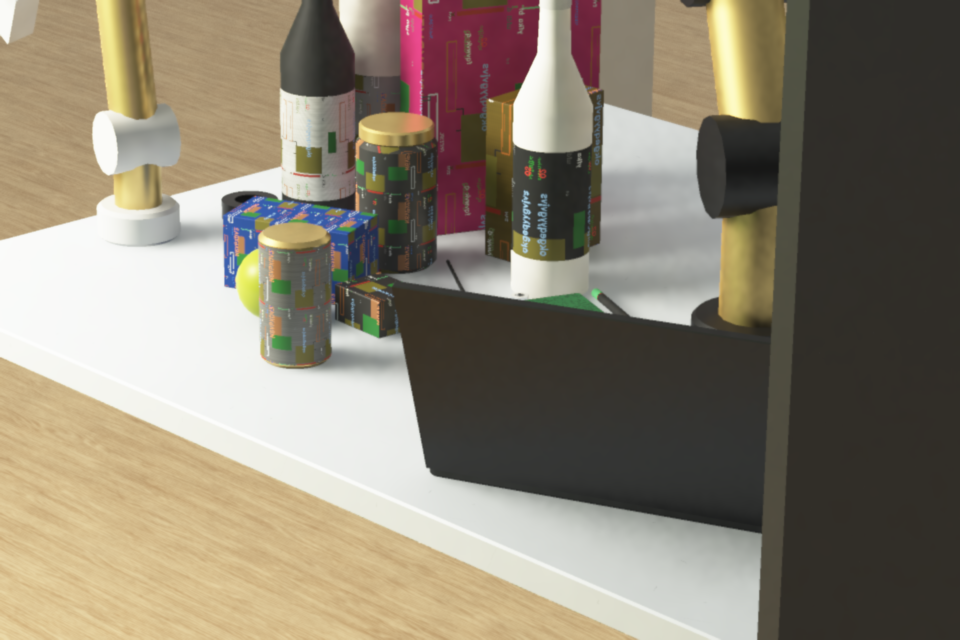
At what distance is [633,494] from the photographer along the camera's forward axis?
2.524 metres

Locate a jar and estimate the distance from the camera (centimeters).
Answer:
(399,188), 304.3 centimeters

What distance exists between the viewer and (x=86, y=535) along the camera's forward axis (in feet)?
15.080

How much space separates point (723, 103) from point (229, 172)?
353.5 cm

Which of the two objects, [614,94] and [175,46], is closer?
[614,94]

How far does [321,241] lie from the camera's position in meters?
2.799

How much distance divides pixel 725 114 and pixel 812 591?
2.194 ft

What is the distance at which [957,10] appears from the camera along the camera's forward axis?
221.0 centimetres

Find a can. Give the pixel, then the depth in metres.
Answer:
(295, 295), 2.802 metres

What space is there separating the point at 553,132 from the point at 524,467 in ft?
1.651

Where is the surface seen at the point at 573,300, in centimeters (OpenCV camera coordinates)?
(8.8, -1.8, 291.7)

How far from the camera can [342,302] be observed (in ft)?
9.639

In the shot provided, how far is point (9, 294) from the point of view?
3.011 metres

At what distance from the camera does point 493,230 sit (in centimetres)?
312.0

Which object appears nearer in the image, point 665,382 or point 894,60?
point 894,60

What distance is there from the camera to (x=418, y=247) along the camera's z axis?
3.071 m

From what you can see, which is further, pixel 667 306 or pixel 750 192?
pixel 667 306

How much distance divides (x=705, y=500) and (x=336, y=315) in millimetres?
574

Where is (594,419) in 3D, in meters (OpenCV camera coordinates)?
(0.092, 0.080, 2.484)
